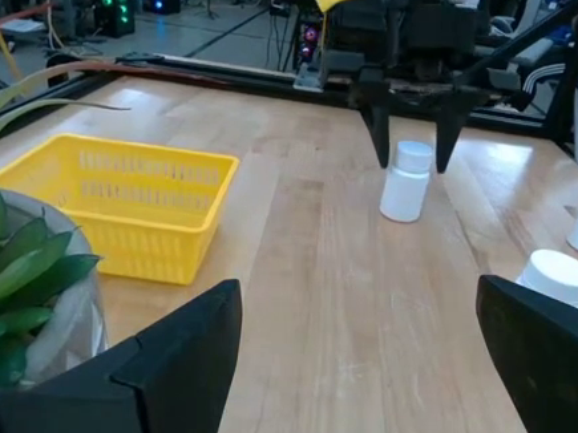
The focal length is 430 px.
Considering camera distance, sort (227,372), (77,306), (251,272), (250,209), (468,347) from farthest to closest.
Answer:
(250,209) > (251,272) > (468,347) > (77,306) > (227,372)

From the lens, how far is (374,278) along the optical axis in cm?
33.0

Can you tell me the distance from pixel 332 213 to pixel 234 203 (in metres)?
0.092

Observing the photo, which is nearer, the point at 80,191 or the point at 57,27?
the point at 80,191

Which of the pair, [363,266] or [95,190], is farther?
[95,190]

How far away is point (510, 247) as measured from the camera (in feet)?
1.271

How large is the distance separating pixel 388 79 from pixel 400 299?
19.0 centimetres

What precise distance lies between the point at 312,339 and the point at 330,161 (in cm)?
28.0

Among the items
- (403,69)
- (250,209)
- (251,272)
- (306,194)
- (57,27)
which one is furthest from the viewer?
(57,27)

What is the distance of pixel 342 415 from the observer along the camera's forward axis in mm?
228

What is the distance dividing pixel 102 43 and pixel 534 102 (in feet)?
10.667

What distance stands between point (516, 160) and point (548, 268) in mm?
396

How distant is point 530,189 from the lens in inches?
19.84

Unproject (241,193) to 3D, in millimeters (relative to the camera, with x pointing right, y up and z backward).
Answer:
(-46, 23, -422)

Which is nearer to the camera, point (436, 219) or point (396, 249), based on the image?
point (396, 249)

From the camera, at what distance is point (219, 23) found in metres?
3.567

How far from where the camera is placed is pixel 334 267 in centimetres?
33.7

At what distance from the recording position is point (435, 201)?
451 mm

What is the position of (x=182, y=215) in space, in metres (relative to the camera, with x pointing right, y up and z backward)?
(-0.091, 0.001, -0.376)

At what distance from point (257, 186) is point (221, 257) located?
0.120 m

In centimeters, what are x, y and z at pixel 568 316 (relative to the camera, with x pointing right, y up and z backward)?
(5.1, -1.8, -7.5)

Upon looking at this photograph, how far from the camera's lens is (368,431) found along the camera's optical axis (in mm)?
221

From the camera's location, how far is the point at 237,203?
40.5cm
